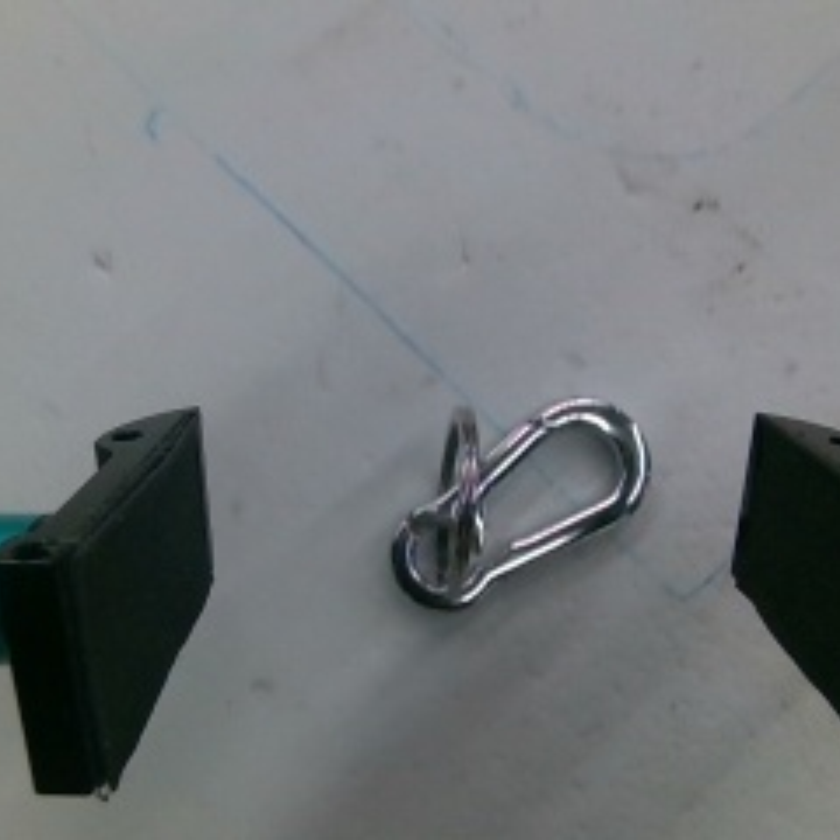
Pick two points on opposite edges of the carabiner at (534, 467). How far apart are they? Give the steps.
Real size ≈ 4.7 cm
Edges: (394, 546), (626, 416)
Apparent size = sqrt((626 - 394)^2 + (546 - 416)^2) = 266 px
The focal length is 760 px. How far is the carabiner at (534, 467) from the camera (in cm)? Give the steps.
Depth = focal length * real size / apparent size = 760 * 4.7 / 266 = 13.4 cm
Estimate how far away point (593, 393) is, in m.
0.138
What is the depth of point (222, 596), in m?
0.133
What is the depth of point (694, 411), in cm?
13.5
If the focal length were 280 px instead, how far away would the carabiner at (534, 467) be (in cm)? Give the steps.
Depth = focal length * real size / apparent size = 280 * 4.7 / 266 = 4.9 cm
